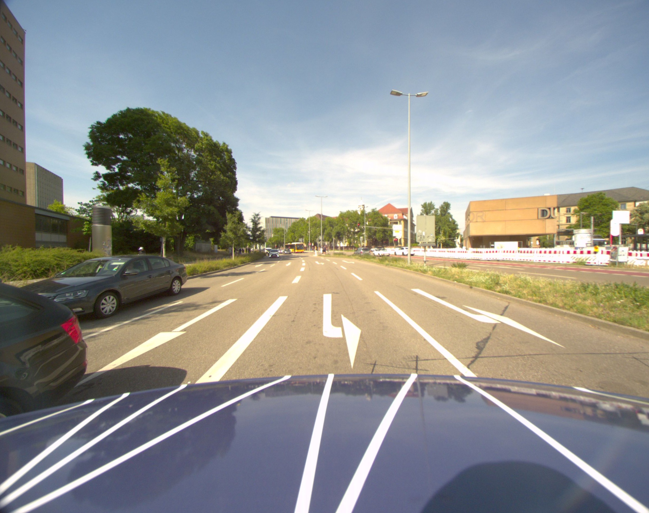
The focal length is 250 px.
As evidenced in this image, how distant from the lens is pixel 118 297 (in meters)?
6.31

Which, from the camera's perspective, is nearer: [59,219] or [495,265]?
[495,265]

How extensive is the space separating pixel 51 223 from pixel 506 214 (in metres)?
49.8

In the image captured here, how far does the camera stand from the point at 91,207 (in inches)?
763

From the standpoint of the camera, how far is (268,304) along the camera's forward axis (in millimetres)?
7487

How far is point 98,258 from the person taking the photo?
15.7 metres

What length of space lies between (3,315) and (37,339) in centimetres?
29

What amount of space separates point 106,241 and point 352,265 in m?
17.7

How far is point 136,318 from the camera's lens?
639 centimetres

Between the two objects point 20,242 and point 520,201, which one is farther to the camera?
point 520,201

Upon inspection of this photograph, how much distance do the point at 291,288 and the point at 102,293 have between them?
581cm

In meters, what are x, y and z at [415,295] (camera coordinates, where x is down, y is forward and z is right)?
(1.26, 7.99, 3.00)

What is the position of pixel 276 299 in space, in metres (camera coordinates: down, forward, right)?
(1.40, 8.11, -1.55)

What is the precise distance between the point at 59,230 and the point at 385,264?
104ft

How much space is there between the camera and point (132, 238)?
124ft

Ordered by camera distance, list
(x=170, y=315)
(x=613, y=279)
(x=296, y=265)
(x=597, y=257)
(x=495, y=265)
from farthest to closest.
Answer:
(x=296, y=265)
(x=495, y=265)
(x=597, y=257)
(x=613, y=279)
(x=170, y=315)

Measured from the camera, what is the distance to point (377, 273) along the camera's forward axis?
14.3 metres

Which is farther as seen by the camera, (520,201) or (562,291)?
(520,201)

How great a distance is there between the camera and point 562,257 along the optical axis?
17.1m

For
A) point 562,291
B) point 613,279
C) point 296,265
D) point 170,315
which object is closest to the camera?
point 170,315

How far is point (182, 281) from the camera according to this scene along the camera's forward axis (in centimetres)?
906

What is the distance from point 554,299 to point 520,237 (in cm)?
3458

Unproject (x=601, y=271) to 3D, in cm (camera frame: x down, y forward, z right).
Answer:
(86, 1344, 1572)
